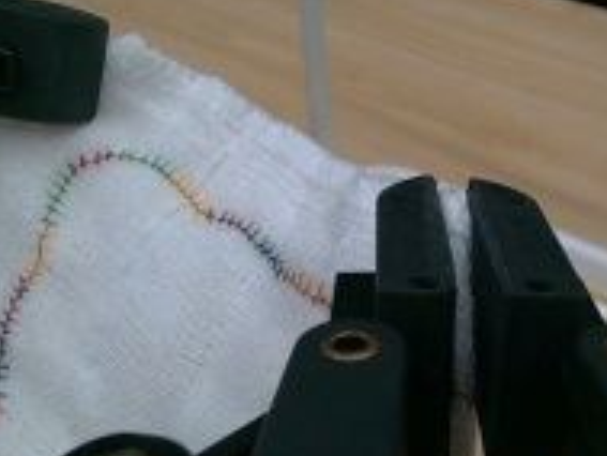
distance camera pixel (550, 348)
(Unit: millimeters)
70 mm
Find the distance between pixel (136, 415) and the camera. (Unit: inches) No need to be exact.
4 in
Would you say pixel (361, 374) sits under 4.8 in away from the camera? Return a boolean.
true
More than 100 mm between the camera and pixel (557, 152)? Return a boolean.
true
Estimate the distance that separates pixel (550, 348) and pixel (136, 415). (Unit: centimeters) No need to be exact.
6 cm
